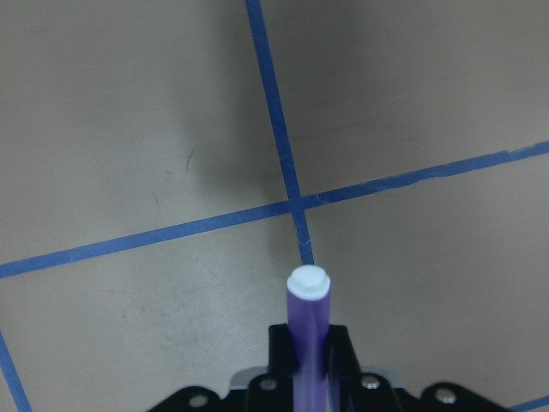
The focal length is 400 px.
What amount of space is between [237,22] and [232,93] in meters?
0.048

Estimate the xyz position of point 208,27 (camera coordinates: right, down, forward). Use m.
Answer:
(-0.047, -0.124, 0.275)

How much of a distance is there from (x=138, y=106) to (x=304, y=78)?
0.120 metres

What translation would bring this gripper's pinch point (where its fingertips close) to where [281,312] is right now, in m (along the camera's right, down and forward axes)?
(-0.008, 0.027, 0.163)

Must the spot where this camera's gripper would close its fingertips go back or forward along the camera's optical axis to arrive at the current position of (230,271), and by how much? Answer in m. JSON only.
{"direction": "forward", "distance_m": 0.151}

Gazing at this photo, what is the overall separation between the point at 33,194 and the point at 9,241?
0.040m

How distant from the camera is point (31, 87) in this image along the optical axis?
10.60 inches

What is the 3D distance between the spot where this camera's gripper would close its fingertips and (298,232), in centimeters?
15.6

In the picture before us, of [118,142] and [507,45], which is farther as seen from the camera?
[507,45]

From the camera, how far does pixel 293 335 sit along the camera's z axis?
0.493 feet

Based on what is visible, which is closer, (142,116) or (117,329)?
(142,116)

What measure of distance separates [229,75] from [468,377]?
331 millimetres

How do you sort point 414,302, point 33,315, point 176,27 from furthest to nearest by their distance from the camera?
point 414,302
point 33,315
point 176,27

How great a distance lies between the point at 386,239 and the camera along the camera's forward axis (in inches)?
12.68

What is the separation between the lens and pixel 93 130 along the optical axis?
279 mm

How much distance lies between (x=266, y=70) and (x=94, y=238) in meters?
0.175

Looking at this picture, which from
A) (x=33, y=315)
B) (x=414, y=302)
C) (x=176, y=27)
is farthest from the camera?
(x=414, y=302)

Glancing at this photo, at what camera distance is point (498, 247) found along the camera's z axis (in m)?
0.336

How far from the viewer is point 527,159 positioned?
32.4 cm

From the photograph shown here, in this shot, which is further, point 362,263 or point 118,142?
point 362,263

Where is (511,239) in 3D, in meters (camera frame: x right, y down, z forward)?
(0.199, 0.027, 0.336)

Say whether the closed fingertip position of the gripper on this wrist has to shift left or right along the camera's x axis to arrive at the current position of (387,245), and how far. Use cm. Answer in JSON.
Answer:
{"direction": "right", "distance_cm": 7.7}

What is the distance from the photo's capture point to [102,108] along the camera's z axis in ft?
0.909

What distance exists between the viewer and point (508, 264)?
0.340 metres

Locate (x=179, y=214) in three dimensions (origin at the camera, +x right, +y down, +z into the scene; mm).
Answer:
(-73, 5, 298)

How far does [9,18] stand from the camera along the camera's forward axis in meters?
0.260
